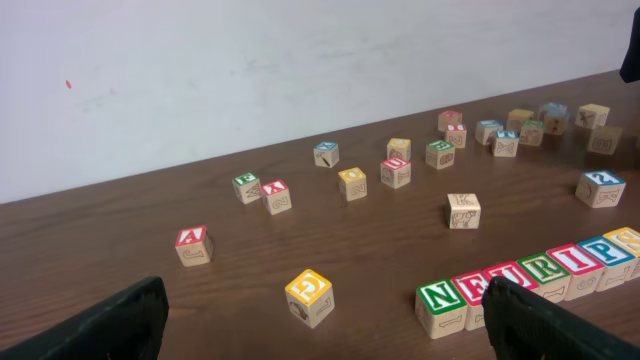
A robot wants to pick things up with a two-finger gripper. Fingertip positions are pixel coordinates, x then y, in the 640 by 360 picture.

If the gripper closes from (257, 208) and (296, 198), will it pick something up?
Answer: Yes

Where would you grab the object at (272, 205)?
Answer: [[258, 209], [295, 196]]

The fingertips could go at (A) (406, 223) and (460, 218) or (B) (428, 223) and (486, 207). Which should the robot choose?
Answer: B

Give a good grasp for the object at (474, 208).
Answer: [[436, 217], [485, 218]]

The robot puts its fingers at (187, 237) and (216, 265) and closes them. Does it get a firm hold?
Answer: Yes

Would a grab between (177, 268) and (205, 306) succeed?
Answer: No

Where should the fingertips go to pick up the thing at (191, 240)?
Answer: [[174, 256], [221, 247]]

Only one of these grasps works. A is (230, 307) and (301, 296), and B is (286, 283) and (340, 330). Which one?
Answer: B

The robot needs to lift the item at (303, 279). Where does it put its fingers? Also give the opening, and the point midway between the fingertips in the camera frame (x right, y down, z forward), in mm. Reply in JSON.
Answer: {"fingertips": [[275, 309], [347, 297]], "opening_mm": 65, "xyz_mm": [-10, 109, 288]}

